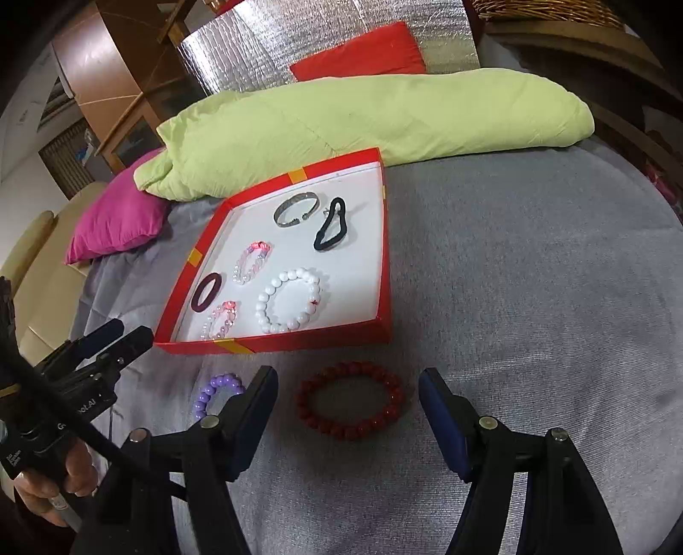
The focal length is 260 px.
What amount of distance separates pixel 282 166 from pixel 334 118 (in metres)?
0.11

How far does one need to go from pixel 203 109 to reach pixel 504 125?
0.56m

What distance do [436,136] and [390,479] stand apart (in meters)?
0.36

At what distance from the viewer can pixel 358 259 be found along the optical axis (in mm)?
228

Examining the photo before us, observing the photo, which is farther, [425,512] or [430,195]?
[430,195]

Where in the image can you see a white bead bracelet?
[289,305]

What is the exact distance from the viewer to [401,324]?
0.18 meters

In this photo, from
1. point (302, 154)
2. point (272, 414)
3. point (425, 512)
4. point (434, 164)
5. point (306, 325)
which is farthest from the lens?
point (302, 154)

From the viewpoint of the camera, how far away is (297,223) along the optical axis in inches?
11.51

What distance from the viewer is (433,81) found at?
0.828 feet

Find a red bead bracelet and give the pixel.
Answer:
(350, 400)

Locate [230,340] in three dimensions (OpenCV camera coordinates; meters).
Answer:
(-0.093, 0.034, 0.197)

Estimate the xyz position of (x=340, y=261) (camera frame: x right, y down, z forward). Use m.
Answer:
(-0.005, -0.034, 0.233)

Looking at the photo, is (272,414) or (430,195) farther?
(430,195)

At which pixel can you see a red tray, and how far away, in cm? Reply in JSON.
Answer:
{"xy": [383, 256], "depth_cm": 18.7}

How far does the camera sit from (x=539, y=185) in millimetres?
214

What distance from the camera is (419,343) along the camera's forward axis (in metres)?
0.17

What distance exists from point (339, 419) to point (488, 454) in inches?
4.53

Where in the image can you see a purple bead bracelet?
[216,393]

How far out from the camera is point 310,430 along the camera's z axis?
0.525ft

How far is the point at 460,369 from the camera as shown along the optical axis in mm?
149
